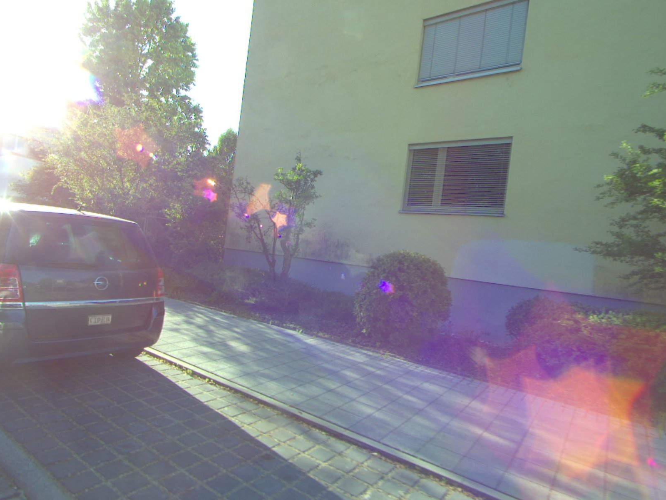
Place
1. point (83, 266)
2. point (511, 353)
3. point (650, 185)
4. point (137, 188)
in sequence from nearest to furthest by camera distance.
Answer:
point (83, 266)
point (650, 185)
point (511, 353)
point (137, 188)

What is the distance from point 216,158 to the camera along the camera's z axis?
2731cm

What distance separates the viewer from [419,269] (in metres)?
6.29

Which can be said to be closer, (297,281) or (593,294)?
(593,294)

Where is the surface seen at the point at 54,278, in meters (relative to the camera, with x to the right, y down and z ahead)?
(-2.35, 0.23, 3.34)

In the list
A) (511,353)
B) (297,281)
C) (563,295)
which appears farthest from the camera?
(297,281)

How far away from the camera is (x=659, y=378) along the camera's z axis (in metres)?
4.57

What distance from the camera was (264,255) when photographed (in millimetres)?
11801

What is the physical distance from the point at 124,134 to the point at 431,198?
8307 millimetres

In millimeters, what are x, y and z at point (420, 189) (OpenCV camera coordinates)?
(1924, -1294, 9287)

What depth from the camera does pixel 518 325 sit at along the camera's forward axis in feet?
21.5

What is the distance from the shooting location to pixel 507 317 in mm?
7989

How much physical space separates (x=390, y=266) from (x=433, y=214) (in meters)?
3.09

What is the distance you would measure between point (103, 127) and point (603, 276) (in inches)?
457

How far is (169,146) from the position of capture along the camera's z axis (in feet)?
38.1

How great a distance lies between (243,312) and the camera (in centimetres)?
802

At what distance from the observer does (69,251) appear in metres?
3.52

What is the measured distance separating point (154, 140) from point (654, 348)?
37.8ft

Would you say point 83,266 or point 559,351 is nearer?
point 83,266

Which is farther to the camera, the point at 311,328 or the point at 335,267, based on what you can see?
the point at 335,267

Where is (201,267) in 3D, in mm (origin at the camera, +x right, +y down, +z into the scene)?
(-3438, 442, 10516)

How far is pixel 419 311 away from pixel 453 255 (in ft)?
9.70

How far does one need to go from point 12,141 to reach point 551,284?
3145cm
